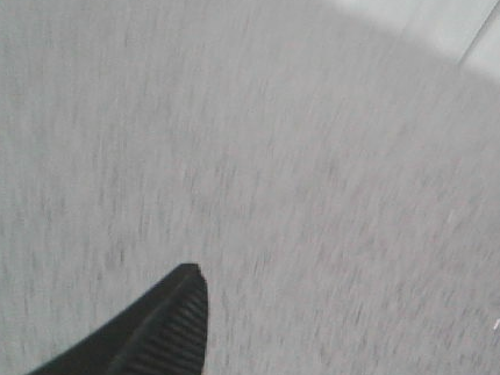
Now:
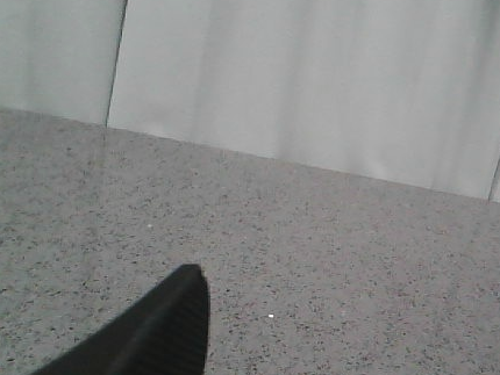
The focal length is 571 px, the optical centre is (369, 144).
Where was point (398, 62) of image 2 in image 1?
out of view
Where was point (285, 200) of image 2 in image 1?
[221, 6]
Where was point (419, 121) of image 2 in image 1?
out of view
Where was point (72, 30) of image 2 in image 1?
out of view
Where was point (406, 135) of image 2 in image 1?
out of view
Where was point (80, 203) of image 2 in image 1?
out of view
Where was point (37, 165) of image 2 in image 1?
out of view
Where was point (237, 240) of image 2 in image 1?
[144, 50]
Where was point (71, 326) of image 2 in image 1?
out of view
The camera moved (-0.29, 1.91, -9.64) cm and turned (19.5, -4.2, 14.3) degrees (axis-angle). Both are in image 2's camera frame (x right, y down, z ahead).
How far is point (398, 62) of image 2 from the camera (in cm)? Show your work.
In image 1: out of view, so can't triangulate
Depth ≈ 60.9 cm
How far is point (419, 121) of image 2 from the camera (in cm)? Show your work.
In image 1: out of view, so can't triangulate
Depth ≈ 63.2 cm
